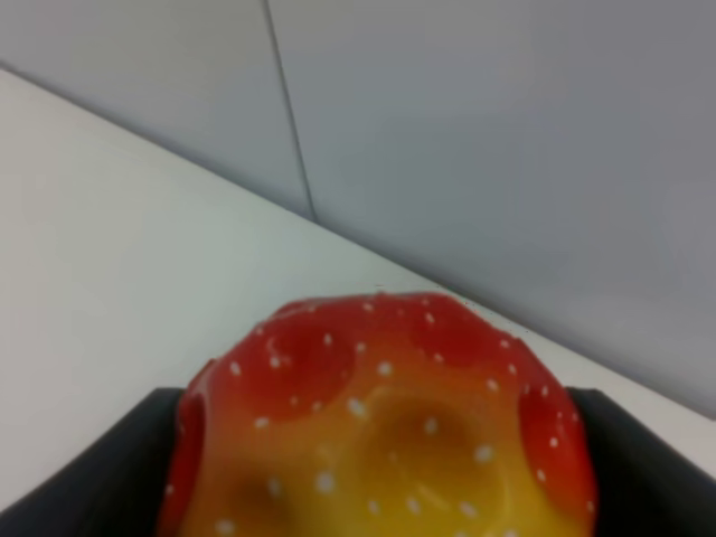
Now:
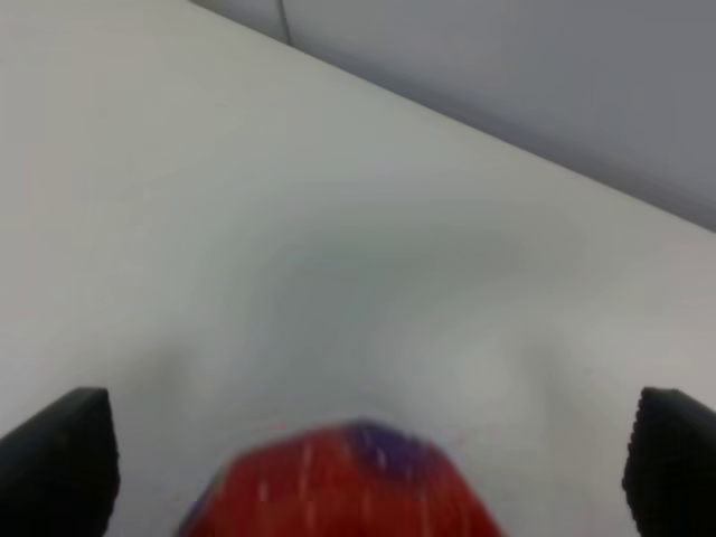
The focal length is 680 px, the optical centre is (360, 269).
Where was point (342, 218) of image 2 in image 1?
hidden
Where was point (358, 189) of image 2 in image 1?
hidden
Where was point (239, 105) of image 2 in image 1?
[272, 275]
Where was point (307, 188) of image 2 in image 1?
hidden
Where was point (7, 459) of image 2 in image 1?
on the gripper
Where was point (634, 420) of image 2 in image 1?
on the gripper
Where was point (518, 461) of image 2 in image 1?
out of view
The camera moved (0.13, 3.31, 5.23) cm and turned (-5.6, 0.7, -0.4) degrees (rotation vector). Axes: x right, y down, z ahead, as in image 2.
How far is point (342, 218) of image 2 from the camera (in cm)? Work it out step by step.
In image 1: hidden, so can't triangulate
Estimated depth ≈ 22.2 cm
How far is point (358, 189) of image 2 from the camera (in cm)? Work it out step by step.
In image 1: hidden, so can't triangulate
Estimated depth ≈ 22.9 cm
